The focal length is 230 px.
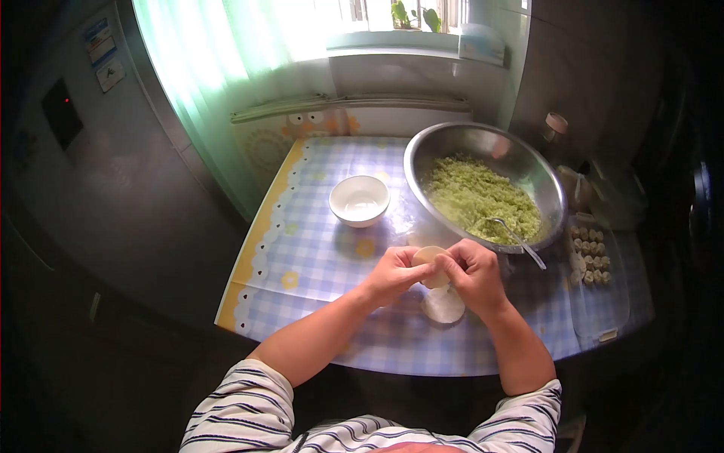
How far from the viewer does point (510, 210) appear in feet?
1.358

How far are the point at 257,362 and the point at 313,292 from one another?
160mm

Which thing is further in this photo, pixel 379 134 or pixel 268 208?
pixel 379 134

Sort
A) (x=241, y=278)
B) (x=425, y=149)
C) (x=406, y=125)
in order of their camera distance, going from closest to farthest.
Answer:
(x=241, y=278) → (x=425, y=149) → (x=406, y=125)

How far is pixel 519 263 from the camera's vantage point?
0.362 meters

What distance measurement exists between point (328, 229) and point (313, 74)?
46.2 cm

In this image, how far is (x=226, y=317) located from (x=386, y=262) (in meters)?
0.319

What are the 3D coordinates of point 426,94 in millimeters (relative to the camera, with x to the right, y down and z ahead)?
(192, -343, 551)

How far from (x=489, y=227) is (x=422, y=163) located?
0.197m

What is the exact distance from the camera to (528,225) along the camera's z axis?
0.382m

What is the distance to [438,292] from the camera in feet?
1.175

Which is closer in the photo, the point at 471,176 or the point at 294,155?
the point at 471,176

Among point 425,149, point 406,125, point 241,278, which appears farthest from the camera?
point 406,125

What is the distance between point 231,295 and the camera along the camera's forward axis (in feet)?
1.278

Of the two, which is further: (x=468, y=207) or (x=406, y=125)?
(x=406, y=125)

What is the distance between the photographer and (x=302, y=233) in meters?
0.462

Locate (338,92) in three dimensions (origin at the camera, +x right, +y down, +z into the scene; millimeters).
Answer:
(-52, -373, 606)

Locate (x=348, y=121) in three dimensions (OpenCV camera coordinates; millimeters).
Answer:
(-24, -282, 627)

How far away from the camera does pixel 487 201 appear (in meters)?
0.432

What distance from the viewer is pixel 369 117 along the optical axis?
60.0 centimetres

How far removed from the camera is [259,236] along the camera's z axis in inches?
18.45

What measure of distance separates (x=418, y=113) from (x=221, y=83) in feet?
2.174

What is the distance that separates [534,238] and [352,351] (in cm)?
39.6
